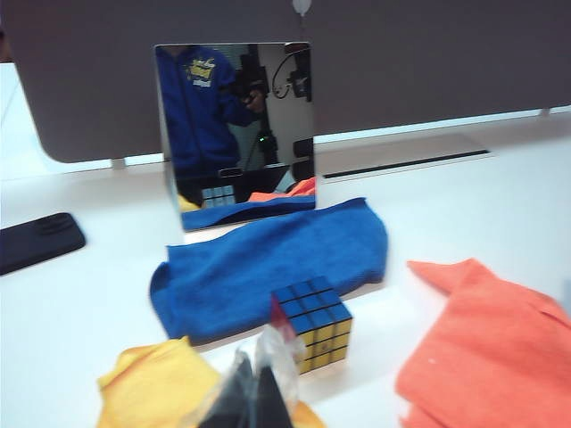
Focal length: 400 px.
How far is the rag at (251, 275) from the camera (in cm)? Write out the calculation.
True size ≈ 29.8 cm
Endpoints: (151, 305), (387, 236)
Size in pixels = √((387 - 151)² + (305 - 236)²) = 246 px
Distance from the camera = focal length · true size / size in pixels = 400 · 29.8 / 246 = 48.5 cm
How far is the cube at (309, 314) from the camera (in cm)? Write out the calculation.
True size ≈ 7.9 cm
Endpoints: (298, 282), (327, 364)
Size in pixels = √((327 - 298)² + (364 - 282)²) = 87 px
Distance from the camera = focal length · true size / size in pixels = 400 · 7.9 / 87 = 36.3 cm
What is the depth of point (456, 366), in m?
0.38
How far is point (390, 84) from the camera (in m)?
0.79
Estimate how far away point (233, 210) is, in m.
0.56
